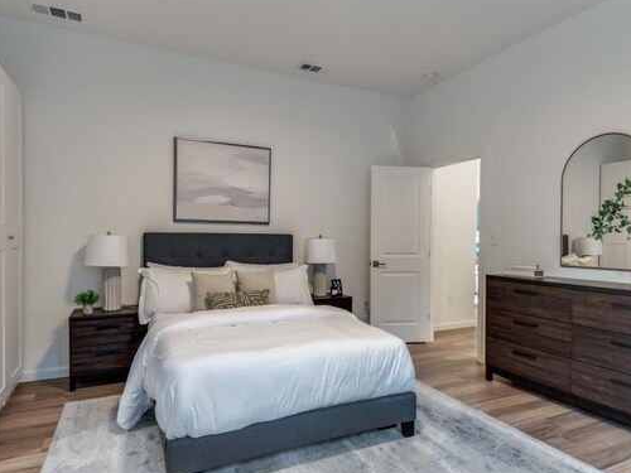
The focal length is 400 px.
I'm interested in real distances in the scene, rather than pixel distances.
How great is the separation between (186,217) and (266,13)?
2009 mm

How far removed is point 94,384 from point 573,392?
3.82 meters

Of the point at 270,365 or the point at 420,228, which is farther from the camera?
the point at 420,228

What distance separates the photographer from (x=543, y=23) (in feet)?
11.7

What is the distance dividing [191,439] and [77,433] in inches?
44.8

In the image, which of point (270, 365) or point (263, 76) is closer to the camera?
point (270, 365)

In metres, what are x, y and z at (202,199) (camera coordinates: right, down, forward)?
(-1.17, -0.38, 4.11)

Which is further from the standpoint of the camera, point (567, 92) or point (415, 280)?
point (415, 280)

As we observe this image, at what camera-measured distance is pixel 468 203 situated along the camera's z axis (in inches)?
227

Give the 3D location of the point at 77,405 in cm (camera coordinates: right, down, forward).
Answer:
(-179, 127, 291)

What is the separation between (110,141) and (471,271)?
16.0ft

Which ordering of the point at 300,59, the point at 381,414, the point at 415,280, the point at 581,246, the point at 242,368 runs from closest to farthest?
the point at 242,368 < the point at 381,414 < the point at 581,246 < the point at 300,59 < the point at 415,280

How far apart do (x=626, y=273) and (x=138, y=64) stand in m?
4.58

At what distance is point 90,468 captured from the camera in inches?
83.2

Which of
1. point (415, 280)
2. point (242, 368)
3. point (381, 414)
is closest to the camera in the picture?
point (242, 368)

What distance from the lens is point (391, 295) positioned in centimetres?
490

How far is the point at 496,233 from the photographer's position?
416 centimetres

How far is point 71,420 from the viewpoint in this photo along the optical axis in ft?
8.75

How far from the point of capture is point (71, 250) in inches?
141

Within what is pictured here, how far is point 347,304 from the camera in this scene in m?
4.32

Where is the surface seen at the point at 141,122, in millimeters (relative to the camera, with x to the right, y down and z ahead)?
(-1705, -1110, 3885)

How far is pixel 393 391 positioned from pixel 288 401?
2.37 ft

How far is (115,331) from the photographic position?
3313 mm
